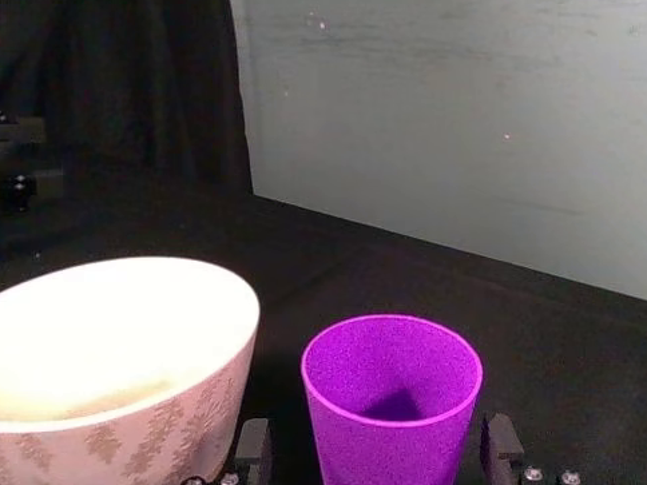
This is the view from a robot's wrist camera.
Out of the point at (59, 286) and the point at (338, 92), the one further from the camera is the point at (338, 92).
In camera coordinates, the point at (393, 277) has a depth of 41.8 cm.
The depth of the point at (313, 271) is 43.3 cm.
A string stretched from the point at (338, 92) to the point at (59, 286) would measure 65.0 cm.
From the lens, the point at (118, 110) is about 86.7 cm away.
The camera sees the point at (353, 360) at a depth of 21.5 cm.
